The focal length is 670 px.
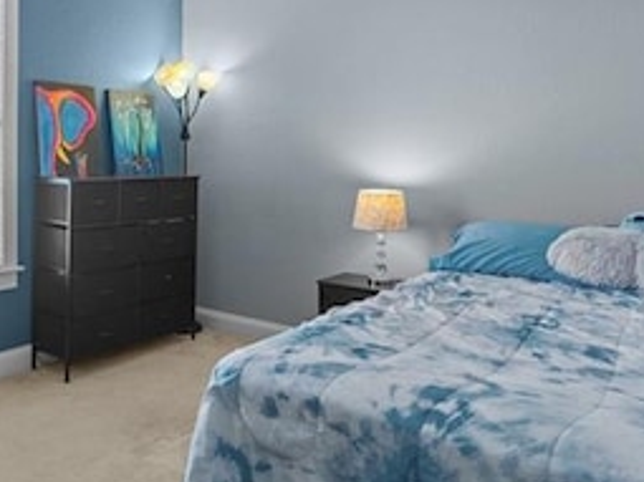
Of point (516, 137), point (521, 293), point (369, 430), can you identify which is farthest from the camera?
point (516, 137)

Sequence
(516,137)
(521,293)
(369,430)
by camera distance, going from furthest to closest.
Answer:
(516,137)
(521,293)
(369,430)

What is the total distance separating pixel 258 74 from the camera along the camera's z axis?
14.0 ft

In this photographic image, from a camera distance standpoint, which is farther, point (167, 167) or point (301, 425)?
point (167, 167)

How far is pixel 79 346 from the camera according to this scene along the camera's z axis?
3.45m

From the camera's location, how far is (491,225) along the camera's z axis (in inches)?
134

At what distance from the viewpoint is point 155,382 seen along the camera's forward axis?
11.3 feet

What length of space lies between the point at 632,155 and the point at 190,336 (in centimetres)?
259

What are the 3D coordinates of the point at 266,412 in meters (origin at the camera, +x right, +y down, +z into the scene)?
(-0.16, 0.42, 1.75)

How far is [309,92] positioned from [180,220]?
112 cm

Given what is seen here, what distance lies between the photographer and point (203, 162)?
4.54m

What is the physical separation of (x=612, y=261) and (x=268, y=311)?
6.81ft

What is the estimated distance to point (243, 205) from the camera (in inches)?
174

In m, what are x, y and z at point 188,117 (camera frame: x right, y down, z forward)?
(-0.94, -0.86, 4.48)

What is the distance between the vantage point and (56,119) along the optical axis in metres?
3.53

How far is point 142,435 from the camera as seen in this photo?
2.84 metres

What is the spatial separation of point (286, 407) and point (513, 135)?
2320mm

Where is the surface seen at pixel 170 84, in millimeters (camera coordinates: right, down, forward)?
(-993, -1018, 4157)

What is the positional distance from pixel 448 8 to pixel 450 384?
250cm

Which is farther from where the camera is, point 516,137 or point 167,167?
point 167,167

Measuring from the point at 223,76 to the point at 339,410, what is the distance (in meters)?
3.17

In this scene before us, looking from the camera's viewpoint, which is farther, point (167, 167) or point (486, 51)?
point (167, 167)

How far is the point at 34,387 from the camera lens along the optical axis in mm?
3270
